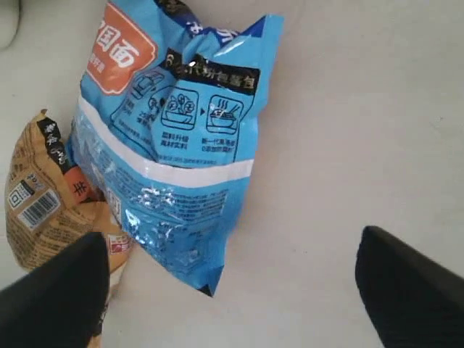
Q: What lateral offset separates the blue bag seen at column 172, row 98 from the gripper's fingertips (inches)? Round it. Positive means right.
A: -1
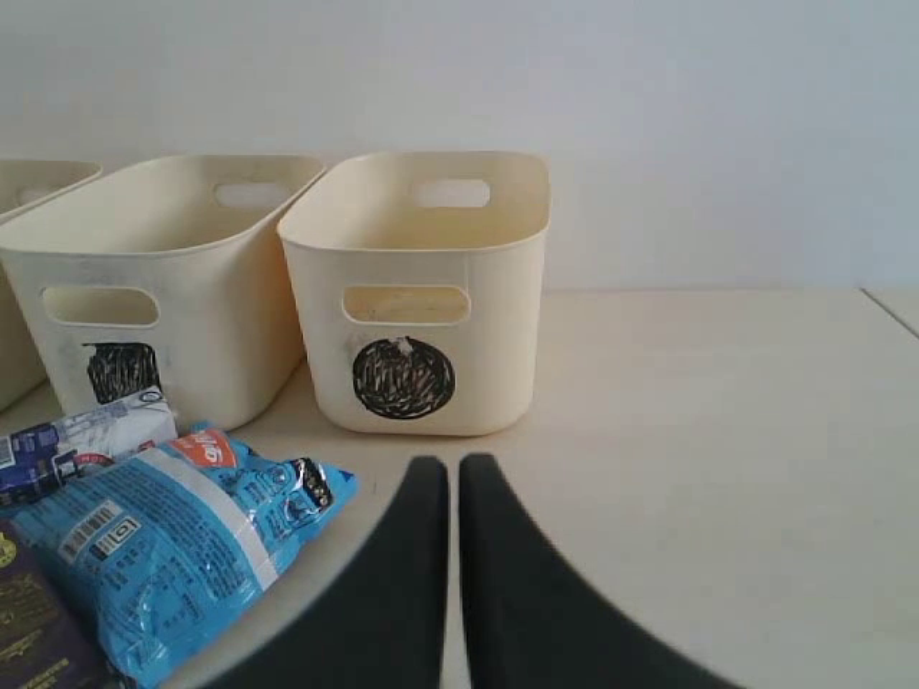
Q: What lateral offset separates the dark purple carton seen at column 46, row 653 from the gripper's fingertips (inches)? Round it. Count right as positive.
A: -7
